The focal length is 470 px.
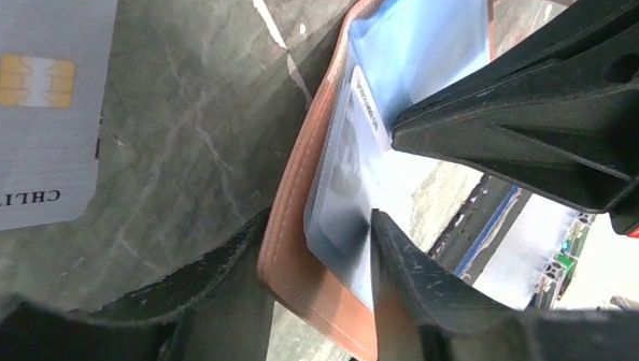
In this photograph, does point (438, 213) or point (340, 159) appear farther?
point (438, 213)

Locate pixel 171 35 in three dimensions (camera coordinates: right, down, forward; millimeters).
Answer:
(-33, -33, 105)

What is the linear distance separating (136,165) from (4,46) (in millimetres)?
44

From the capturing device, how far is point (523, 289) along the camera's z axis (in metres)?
0.657

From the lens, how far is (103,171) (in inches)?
4.24

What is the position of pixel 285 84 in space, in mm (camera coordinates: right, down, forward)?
(-10, -28, 137)

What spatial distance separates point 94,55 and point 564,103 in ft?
0.420

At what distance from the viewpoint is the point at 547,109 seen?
0.465ft

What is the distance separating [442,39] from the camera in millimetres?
176

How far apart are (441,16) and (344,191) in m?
0.079

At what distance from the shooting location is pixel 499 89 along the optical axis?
0.472 ft

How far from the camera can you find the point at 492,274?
1.438 feet

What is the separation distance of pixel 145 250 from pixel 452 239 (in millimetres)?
230

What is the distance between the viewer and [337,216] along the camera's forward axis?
140mm

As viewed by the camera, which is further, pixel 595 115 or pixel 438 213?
pixel 438 213

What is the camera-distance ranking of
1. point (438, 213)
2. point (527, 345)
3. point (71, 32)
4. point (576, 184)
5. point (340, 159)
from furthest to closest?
point (438, 213) → point (576, 184) → point (340, 159) → point (71, 32) → point (527, 345)

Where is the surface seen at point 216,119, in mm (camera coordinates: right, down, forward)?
(-27, -16, 124)

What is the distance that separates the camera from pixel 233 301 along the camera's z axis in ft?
0.297

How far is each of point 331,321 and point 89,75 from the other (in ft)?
0.325

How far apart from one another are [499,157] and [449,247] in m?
0.158

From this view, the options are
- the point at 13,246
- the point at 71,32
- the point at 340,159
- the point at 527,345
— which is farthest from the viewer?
the point at 340,159

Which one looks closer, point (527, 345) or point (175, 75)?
point (527, 345)

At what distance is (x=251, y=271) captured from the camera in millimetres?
106
